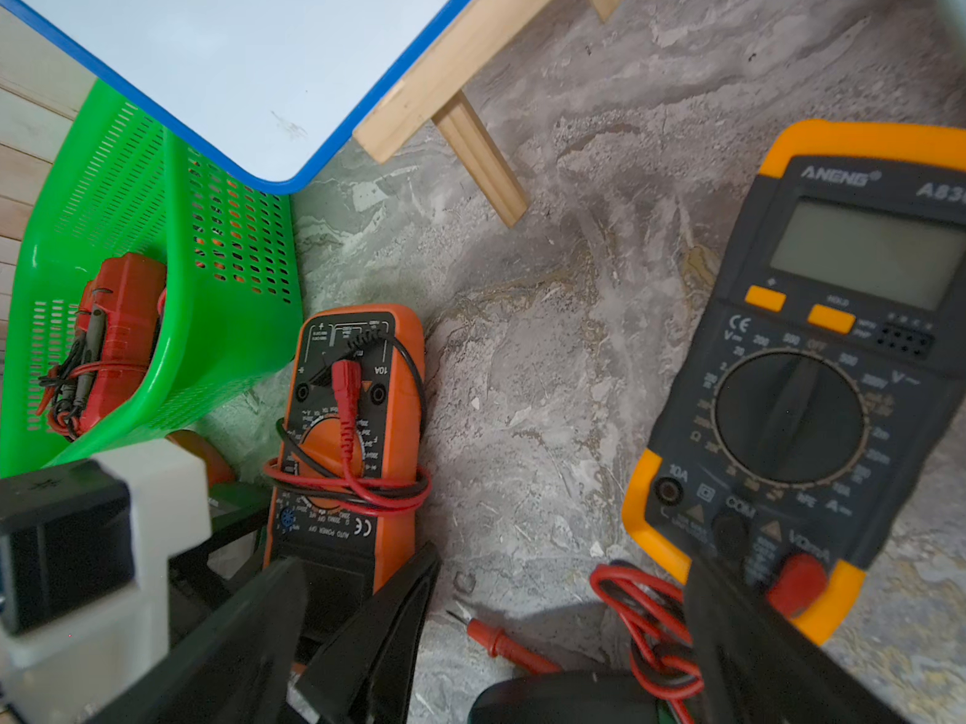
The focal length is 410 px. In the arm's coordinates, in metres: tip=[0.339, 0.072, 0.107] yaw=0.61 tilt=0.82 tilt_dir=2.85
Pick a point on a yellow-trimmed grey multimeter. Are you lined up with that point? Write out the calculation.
Yellow-trimmed grey multimeter: pixel (826, 369)
Going straight down, the gripper lands at: (627, 508)
Error right in the picture ≈ 0.069 m
Error up in the picture ≈ 0.050 m
Picture right, in the arm's axes = (cos(yaw), sin(yaw)) = (cos(0.61), sin(0.61)) = (0.820, 0.573)
Picture up, in the arm's axes = (-sin(yaw), cos(yaw)) = (-0.573, 0.820)
Move = error right × picture right + error up × picture up = 0.069 × (0.820, 0.573) + 0.050 × (-0.573, 0.820) = (0.028, 0.081) m
Goal = tip + move = (0.339, 0.072) + (0.028, 0.081) = (0.367, 0.153) m
Distance to move = √(0.028² + 0.081²) = 0.086 m
Lined up (within 0.02 m)? 0.086 ≥ 0.02, so no
